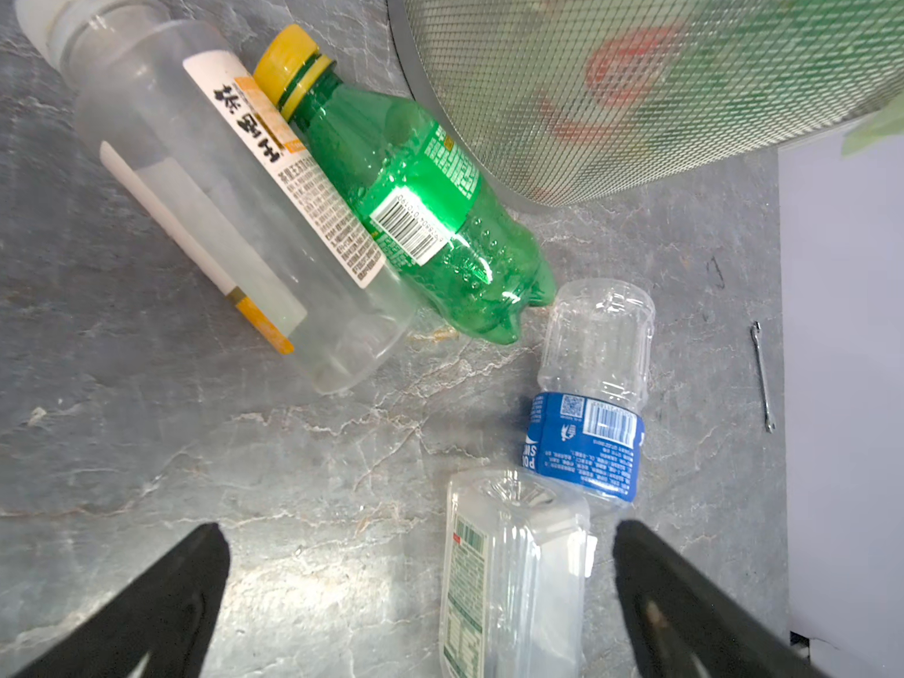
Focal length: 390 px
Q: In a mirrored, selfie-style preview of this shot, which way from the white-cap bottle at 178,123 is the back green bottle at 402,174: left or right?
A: left
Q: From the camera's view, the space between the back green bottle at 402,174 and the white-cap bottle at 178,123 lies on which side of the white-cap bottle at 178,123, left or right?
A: right
